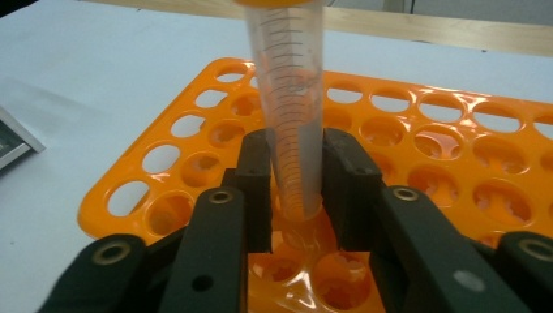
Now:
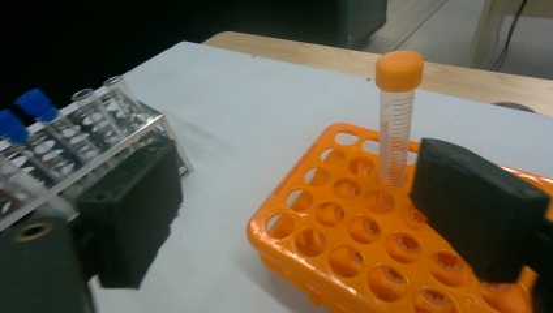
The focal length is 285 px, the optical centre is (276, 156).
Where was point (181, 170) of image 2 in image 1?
[20, 149]
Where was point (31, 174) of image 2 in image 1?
out of view
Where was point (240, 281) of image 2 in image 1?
hidden
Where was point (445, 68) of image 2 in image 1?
[353, 12]
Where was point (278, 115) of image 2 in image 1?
[164, 70]
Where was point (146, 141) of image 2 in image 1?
out of view
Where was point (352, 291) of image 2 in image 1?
hidden
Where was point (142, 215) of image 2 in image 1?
on the gripper
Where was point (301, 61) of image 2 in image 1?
[200, 15]
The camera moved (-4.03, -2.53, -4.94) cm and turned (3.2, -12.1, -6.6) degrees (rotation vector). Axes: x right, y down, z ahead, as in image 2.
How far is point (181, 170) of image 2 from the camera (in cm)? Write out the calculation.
Match in image 1: (20, 149)
Lens distortion: small
Without the rotation = (20, 149) rotated by (-3.2, 12.1, 6.6) degrees = (114, 143)
Disparity in x = 114 - 181 = -67 px
Pixels from centre = 114 - 276 = -162 px
Depth = (focal length × move right - pixels from centre × move ahead) / disparity = (285 × (-4.03) - (-162) × (-4.94)) / (-67) = (-1148.55 - 800.28) / (-67) = -1948.83 / (-67) = 29.1 cm
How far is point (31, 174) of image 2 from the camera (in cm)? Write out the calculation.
Match in image 1: out of view, so can't triangulate
Estimated depth ≈ 22.0 cm
